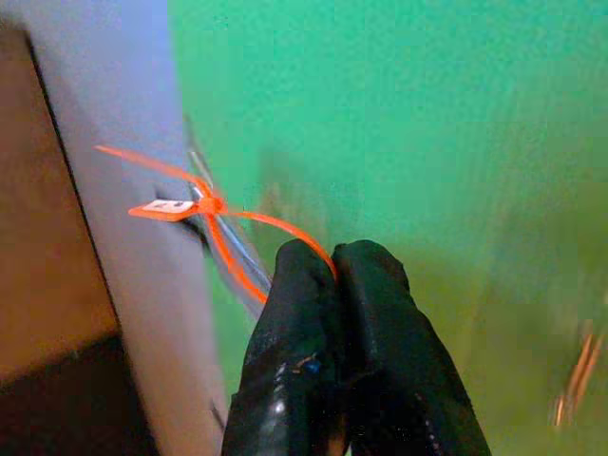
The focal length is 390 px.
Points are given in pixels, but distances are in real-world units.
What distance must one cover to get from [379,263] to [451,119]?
0.123ft

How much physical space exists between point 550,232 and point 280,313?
62mm

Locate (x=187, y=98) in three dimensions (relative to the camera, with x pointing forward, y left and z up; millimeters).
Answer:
(167, 51, 54)

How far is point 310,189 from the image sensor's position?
130mm

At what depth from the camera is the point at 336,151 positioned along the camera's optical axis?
0.381ft

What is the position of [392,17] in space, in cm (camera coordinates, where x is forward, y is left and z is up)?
(8.7, -2.0, 4.7)

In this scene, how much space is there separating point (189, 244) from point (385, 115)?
0.157 m

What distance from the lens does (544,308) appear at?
0.090 meters

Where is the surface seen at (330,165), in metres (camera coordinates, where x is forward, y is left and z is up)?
(0.120, -0.008, 0.018)

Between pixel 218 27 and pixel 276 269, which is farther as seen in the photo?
pixel 218 27

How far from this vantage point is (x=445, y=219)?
9.7 cm

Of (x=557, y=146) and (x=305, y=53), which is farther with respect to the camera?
(x=305, y=53)

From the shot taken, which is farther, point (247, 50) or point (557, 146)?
point (247, 50)

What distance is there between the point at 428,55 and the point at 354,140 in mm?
31

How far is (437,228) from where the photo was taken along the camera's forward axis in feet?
0.326

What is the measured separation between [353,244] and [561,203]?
48mm

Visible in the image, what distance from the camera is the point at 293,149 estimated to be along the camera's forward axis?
13.0 cm

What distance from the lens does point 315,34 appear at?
0.105m

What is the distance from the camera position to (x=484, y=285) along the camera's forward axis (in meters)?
0.097

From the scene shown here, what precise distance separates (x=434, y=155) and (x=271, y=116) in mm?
61

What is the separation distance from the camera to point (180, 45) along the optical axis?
0.155 metres
